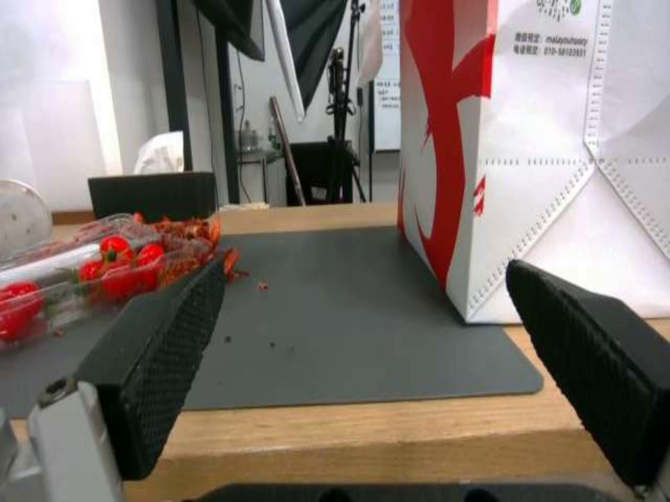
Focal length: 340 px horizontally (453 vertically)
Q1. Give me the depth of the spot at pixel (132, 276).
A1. Approx. 13.1 in.

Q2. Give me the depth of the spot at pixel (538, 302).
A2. Approx. 4.1 in.

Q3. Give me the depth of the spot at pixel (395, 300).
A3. Approx. 12.9 in.

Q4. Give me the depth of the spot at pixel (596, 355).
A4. Approx. 3.2 in.

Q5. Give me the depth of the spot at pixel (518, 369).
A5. Approx. 8.8 in.

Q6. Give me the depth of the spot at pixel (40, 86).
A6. Approx. 28.2 in.

